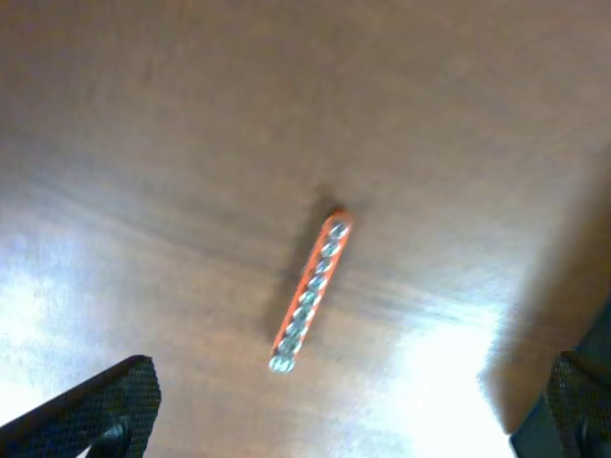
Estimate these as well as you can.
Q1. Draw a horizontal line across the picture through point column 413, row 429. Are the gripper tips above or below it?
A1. above

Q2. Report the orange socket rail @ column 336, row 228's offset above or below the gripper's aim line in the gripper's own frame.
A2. down by 4.1 centimetres

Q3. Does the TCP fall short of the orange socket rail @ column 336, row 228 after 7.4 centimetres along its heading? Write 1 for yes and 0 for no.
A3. 1

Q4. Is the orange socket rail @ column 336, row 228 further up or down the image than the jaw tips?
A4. up

